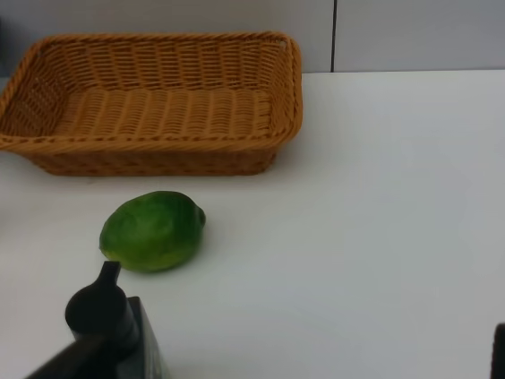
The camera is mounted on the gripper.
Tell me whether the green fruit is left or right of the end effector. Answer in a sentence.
Compared with the jaws, the green fruit is off to the left.

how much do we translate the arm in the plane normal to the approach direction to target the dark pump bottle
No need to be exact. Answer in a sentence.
To face the dark pump bottle head-on, the hand should translate 82 millimeters left and 111 millimeters down.

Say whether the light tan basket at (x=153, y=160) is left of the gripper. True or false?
true

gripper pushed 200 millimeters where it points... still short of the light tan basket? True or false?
true

